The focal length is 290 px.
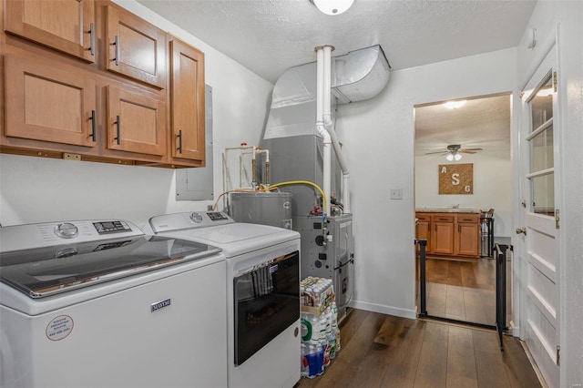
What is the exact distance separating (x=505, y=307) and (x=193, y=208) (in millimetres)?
2653

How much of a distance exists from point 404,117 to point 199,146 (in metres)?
1.97

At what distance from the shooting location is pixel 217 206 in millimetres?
2473

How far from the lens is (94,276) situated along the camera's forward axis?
0.90m

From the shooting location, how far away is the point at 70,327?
31.7 inches

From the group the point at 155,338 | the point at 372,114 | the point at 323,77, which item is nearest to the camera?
the point at 155,338

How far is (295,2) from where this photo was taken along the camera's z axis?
185 centimetres

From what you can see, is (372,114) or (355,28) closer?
(355,28)

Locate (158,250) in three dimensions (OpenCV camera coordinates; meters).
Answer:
(-0.58, 0.25, 1.26)

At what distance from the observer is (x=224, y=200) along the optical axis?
255 cm

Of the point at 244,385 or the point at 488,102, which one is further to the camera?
the point at 488,102

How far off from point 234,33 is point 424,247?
8.22ft

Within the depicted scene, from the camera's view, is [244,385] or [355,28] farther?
[355,28]

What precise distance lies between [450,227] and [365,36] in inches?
170

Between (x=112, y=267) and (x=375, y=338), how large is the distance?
214 cm

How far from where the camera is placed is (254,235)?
1.62m

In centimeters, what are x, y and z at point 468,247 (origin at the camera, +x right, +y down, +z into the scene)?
(319, 96, 525)

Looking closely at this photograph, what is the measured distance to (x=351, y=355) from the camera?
2156 mm

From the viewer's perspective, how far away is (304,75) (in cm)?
275

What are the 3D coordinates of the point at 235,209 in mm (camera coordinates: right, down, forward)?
(-449, 128, 2336)

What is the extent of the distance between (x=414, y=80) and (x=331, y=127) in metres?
1.01

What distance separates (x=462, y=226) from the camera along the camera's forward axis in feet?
17.4

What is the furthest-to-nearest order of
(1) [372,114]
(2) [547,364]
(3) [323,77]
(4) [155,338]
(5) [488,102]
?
1. (5) [488,102]
2. (1) [372,114]
3. (3) [323,77]
4. (2) [547,364]
5. (4) [155,338]
